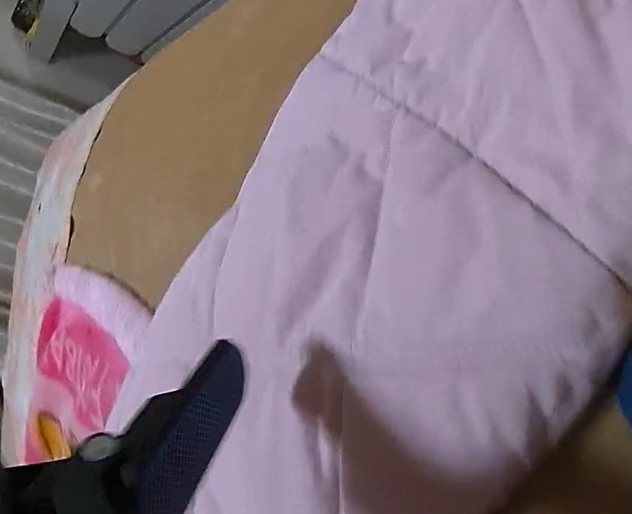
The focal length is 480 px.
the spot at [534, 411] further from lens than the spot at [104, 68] no
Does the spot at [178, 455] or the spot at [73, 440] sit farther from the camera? Looks like the spot at [73, 440].
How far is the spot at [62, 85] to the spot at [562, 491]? Close to 288.7 cm.
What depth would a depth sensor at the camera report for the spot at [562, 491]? It's 9.2 cm away.
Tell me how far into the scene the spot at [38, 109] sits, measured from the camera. The camera is 223.5 cm from the spot at [38, 109].
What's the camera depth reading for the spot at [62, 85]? Roughly 233.5 cm from the viewpoint.
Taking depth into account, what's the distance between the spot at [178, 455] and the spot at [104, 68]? approx 290.4 cm
